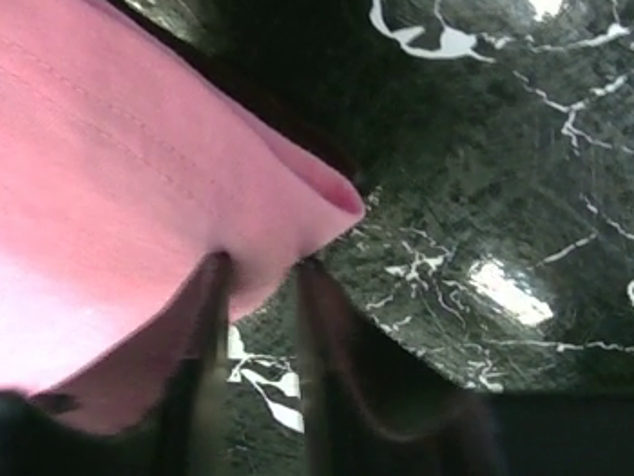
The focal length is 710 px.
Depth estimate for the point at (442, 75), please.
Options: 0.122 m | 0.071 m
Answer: 0.122 m
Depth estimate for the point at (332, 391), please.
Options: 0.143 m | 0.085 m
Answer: 0.085 m
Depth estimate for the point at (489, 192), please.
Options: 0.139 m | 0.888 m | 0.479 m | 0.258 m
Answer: 0.139 m
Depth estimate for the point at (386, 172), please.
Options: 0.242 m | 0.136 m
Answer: 0.136 m
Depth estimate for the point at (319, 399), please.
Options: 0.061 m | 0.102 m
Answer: 0.102 m
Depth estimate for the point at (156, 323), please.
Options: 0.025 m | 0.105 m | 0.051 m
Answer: 0.105 m
